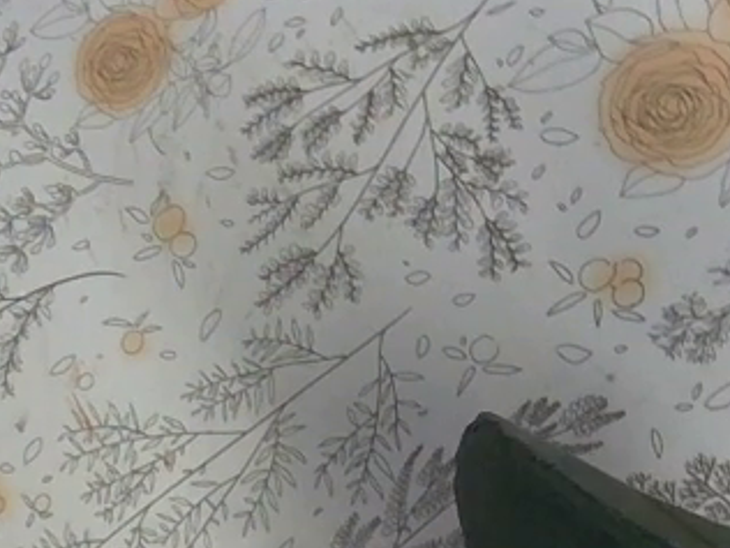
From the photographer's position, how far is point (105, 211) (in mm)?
344

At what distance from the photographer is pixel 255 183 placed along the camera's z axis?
32.9cm

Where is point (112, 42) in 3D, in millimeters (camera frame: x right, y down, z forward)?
(-92, -84, 355)

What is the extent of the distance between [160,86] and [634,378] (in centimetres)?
18.1

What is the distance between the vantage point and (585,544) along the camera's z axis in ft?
0.354

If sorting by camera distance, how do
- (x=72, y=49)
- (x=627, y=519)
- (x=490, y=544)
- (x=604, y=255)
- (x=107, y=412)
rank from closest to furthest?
(x=627, y=519) < (x=490, y=544) < (x=604, y=255) < (x=107, y=412) < (x=72, y=49)

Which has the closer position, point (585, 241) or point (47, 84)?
point (585, 241)

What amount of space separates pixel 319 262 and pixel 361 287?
0.016 m

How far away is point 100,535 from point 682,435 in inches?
7.08

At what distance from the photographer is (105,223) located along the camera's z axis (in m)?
0.343

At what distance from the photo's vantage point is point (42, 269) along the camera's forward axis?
1.137ft

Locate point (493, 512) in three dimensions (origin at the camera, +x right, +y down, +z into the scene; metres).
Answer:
(0.017, 0.032, 0.139)

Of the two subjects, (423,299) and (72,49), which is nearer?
(423,299)

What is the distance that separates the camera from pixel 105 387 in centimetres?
33.1

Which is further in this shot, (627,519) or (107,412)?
(107,412)

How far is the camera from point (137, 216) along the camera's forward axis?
339 mm

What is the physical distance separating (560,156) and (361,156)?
0.059 metres

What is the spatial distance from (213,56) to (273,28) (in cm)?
2.3

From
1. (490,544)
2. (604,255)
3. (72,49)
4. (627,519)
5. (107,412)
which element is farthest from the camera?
(72,49)

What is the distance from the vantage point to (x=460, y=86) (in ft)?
1.032

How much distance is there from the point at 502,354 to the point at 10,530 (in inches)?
7.00

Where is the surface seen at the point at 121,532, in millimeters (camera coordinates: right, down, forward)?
(-80, 86, 319)

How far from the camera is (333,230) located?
31.8 centimetres
